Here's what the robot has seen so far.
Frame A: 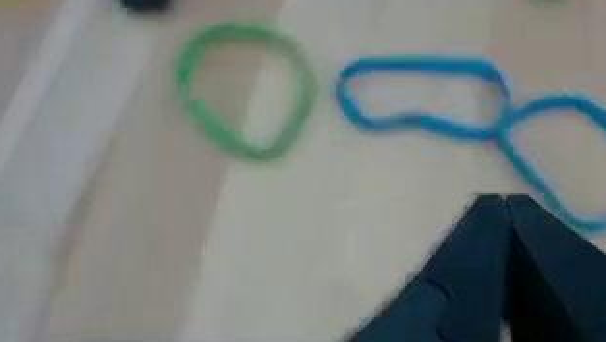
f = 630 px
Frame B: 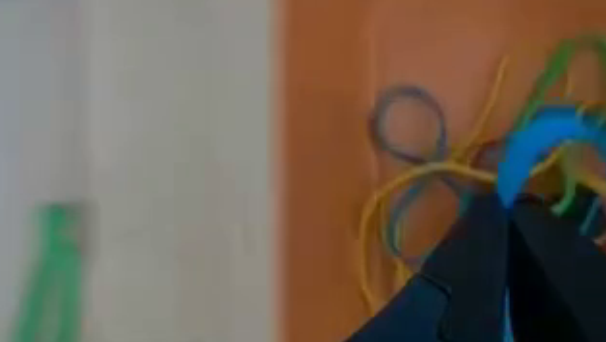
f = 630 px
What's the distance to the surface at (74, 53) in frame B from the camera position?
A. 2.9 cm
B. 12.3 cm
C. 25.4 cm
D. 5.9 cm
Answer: C
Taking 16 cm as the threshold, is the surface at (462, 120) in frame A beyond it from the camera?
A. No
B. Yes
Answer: B
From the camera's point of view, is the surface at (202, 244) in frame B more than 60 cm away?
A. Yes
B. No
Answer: B
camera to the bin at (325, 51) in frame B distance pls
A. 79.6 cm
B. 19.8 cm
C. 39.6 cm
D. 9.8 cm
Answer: B
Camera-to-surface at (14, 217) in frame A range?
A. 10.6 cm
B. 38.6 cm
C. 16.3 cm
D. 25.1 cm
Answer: D
